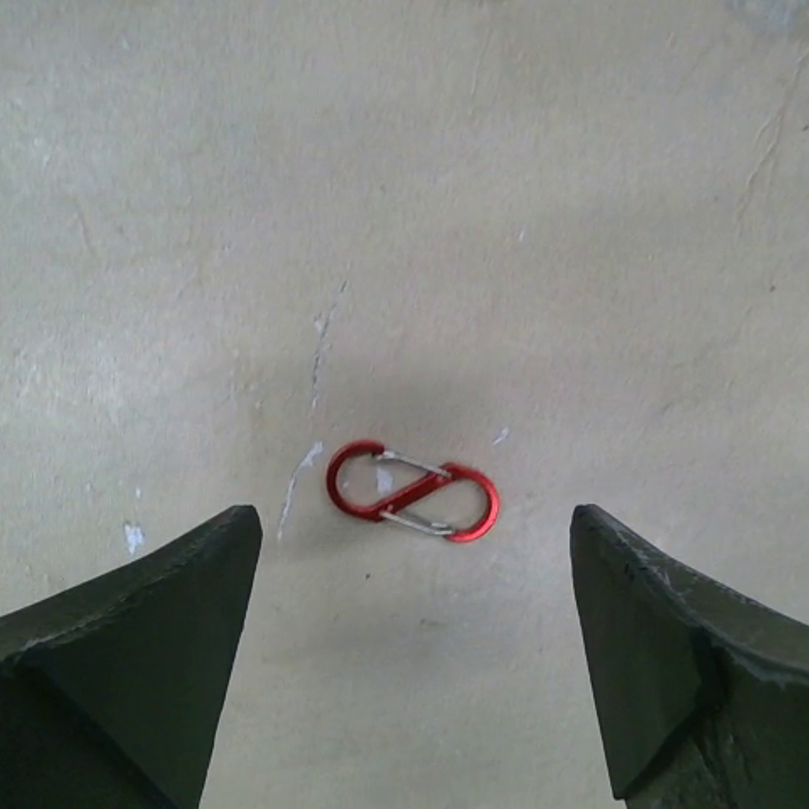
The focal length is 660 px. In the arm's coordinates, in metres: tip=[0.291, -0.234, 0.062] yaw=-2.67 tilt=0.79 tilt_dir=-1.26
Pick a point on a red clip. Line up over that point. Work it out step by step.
Red clip: at (439, 476)
Spot straight below the gripper: (395, 486)
Error right in the picture ~ 0.013 m
Error up in the picture ~ 0.003 m
Picture right, in the arm's axes = (cos(yaw), sin(yaw)) = (cos(-2.67), sin(-2.67)) = (-0.891, -0.454)
Picture up, in the arm's axes = (-sin(yaw), cos(yaw)) = (0.454, -0.891)
Move = error right * picture right + error up * picture up = 0.013 * (-0.891, -0.454) + 0.003 * (0.454, -0.891) = (-0.010, -0.009) m
Goal = tip + move = (0.291, -0.234) + (-0.010, -0.009) = (0.281, -0.243) m
Distance to move = sqrt((-0.010)**2 + (-0.009)**2) = 0.013 m
Lined up to begin with (within 0.02 m)? 0.013 < 0.02, so yes
